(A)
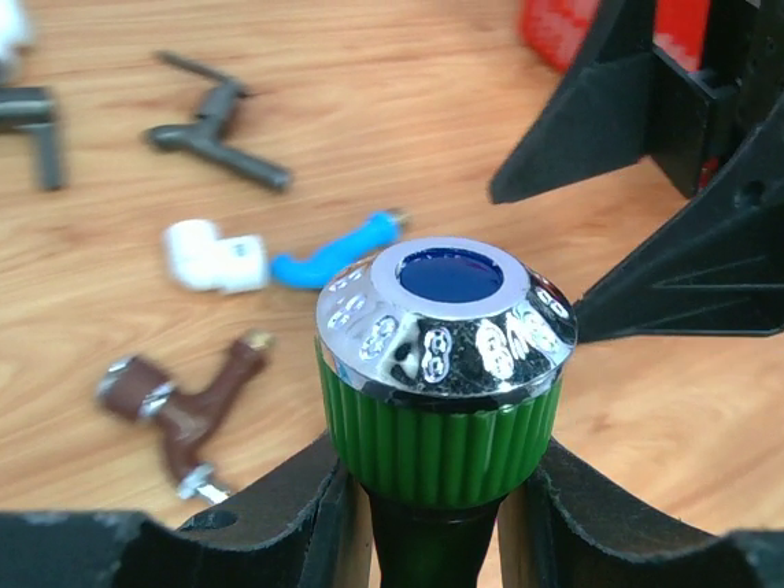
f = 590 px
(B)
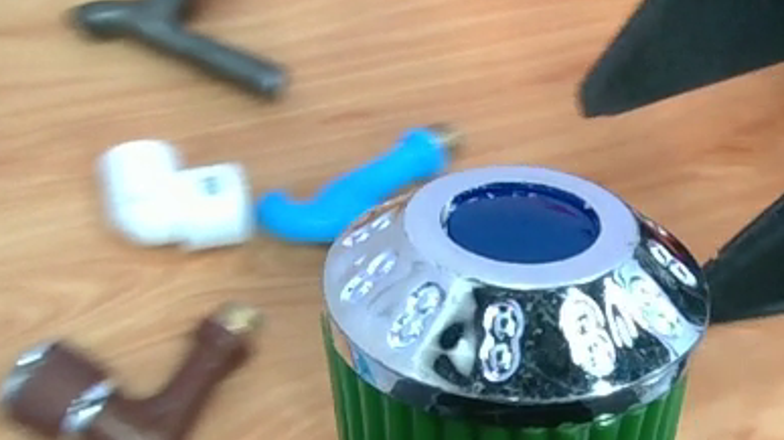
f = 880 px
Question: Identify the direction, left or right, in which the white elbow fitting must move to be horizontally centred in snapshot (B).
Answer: right

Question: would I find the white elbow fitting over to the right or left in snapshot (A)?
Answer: left

